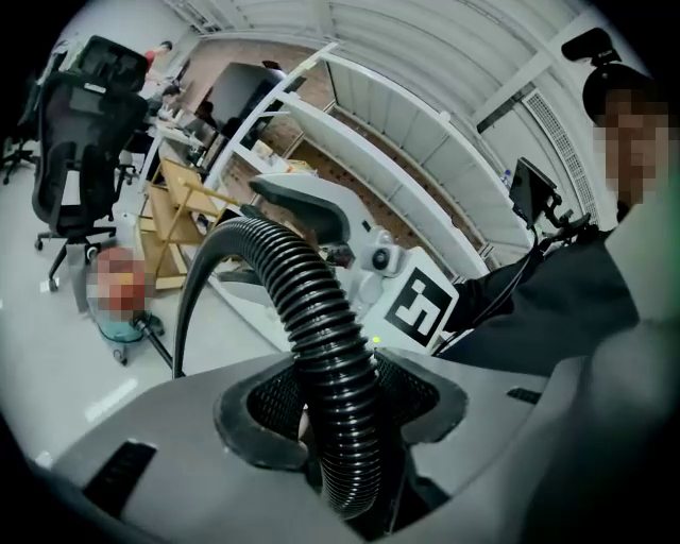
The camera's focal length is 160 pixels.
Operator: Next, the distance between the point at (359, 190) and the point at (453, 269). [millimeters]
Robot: 1138
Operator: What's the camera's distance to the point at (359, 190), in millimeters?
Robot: 1346
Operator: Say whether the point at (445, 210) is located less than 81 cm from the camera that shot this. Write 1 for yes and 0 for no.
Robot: 0
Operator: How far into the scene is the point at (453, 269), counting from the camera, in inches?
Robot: 52.7
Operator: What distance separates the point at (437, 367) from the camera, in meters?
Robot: 0.070
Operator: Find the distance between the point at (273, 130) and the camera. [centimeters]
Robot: 126.9
